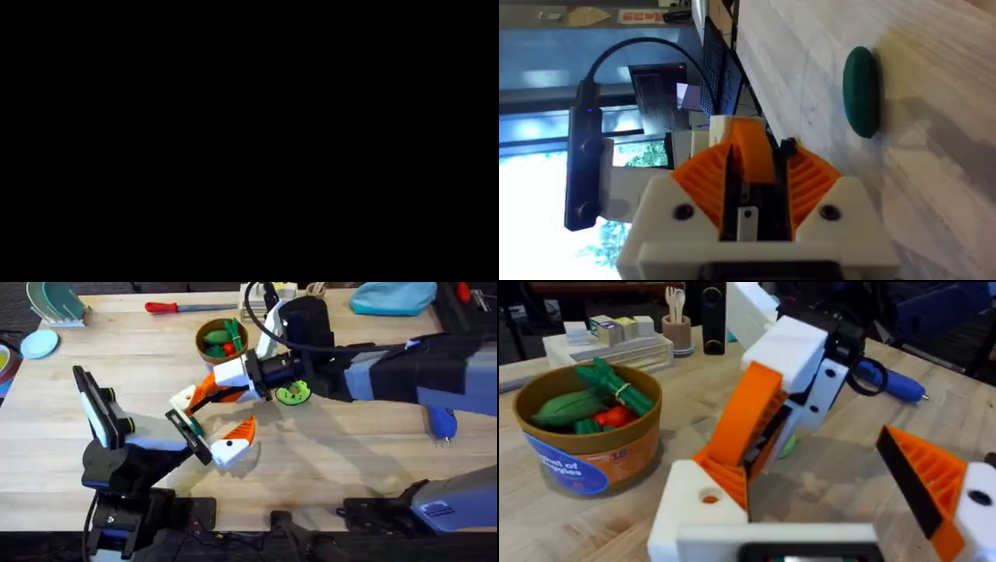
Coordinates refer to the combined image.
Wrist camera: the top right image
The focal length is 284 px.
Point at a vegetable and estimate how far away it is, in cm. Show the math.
Position in the image: (862, 92)
Edges: (862, 46), (862, 137)
Apparent size = 137 - 46 = 91 px
Actual size ~ 9.0 cm
Distance = focal length * actual size / apparent size = 284 * 9.0 / 91 = 28.1 cm
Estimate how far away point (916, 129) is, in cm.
24.4
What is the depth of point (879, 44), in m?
0.275
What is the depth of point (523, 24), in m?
2.360
